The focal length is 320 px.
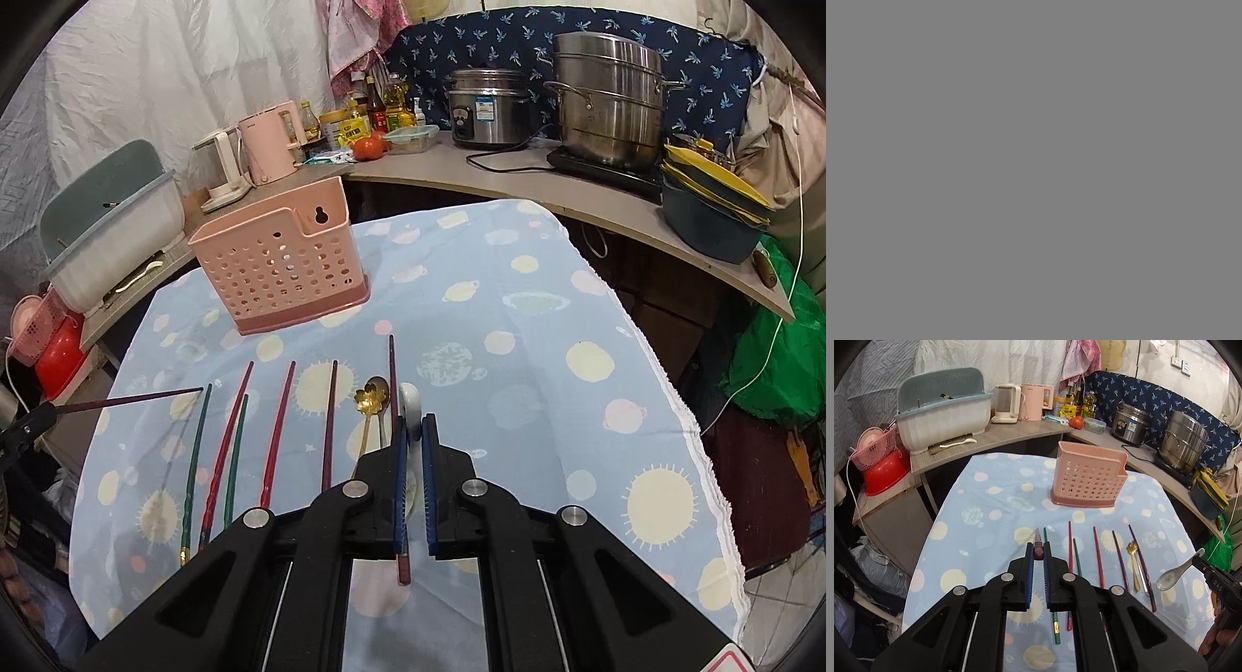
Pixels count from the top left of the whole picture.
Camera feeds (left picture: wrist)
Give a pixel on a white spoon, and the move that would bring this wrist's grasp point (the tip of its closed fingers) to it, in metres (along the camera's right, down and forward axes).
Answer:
(411, 408), offset (-0.003, -0.012, -0.002)

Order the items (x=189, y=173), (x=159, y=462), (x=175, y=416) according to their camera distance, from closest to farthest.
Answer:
(x=159, y=462) < (x=175, y=416) < (x=189, y=173)

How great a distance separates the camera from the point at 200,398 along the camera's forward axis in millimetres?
317

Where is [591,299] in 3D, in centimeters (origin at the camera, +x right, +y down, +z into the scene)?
(19.4, -5.3, 31.4)

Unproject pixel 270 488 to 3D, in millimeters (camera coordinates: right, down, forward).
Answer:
(-124, 120, 235)

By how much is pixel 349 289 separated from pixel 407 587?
315 millimetres

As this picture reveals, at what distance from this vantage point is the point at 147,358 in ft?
1.25

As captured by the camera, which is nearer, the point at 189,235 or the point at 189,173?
the point at 189,235

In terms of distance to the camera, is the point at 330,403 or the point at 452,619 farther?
the point at 330,403

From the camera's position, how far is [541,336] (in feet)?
0.97

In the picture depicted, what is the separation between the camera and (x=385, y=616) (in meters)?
0.15

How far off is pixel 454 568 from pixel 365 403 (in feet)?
0.51

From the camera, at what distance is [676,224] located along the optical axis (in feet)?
1.28

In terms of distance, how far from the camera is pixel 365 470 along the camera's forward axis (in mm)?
85

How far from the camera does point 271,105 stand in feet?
2.62

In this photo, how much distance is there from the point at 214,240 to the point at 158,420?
234 millimetres

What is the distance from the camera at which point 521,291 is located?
34.1 cm

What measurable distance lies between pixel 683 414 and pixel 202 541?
1.433ft
